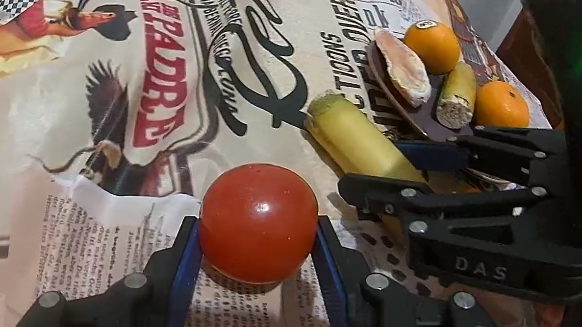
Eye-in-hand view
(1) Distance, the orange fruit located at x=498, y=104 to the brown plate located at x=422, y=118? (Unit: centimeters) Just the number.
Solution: 8.8
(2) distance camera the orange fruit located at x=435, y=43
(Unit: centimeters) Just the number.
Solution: 24.2
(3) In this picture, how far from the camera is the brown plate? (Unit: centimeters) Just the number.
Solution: 23.0
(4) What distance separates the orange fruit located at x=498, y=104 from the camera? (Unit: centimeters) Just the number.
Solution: 21.5
